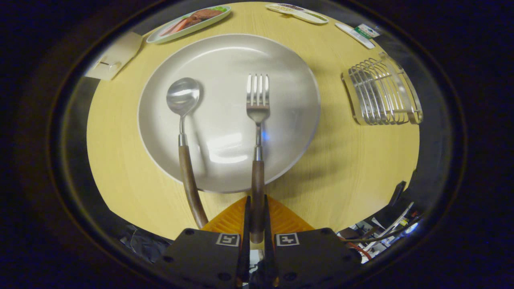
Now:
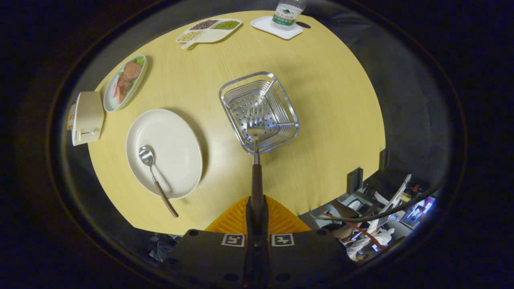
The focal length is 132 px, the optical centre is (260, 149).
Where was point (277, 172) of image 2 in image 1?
[367, 169]
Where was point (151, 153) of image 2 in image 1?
[196, 90]
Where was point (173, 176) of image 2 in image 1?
[225, 144]
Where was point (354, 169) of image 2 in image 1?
[400, 181]
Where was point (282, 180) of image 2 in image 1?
[367, 180]
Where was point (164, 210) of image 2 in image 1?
[168, 205]
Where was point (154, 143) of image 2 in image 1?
[210, 79]
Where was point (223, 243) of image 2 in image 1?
on the gripper
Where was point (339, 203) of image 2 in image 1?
hidden
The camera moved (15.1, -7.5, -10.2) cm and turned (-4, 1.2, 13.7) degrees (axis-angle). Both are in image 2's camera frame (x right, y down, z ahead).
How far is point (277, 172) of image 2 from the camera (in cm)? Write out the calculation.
Same point in image 1: (367, 169)
Lens distortion: too large to triangulate
Estimated depth ≈ 28.1 cm
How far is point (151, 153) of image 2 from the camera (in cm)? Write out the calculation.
Same point in image 1: (196, 90)
Lens distortion: too large to triangulate
Estimated depth ≈ 22.3 cm
